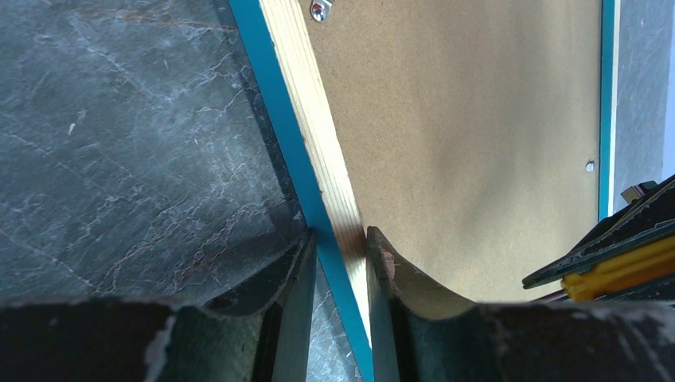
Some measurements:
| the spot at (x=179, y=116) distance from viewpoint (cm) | 11.3 |
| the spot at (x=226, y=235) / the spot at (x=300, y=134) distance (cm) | 4.7 |
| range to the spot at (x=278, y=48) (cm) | 11.5 |
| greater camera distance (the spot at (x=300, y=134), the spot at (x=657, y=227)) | spot at (x=657, y=227) |
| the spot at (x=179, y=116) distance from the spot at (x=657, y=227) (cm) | 20.1 |
